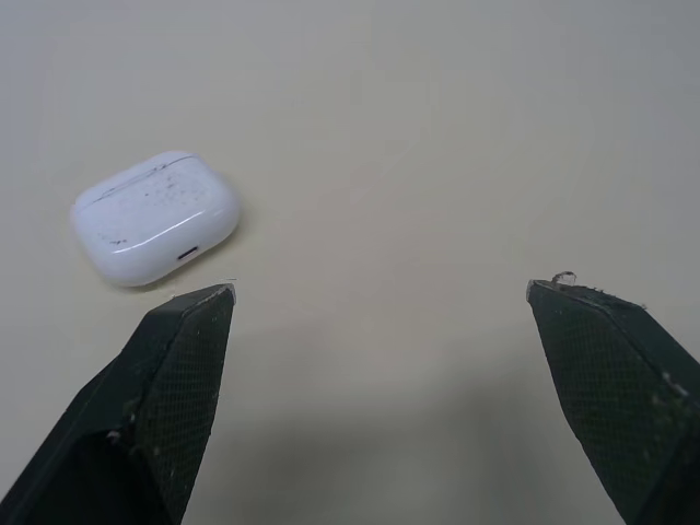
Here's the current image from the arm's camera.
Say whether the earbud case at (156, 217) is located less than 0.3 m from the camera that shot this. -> Yes
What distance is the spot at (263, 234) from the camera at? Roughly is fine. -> That's 15 cm.
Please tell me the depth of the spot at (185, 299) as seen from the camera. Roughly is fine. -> Roughly 9 cm from the viewpoint.
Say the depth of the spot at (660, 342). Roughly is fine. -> 6 cm.
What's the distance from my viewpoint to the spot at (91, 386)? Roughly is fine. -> It's 6 cm away.
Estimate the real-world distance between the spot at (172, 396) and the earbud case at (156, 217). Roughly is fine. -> About 9 cm, straight-line.
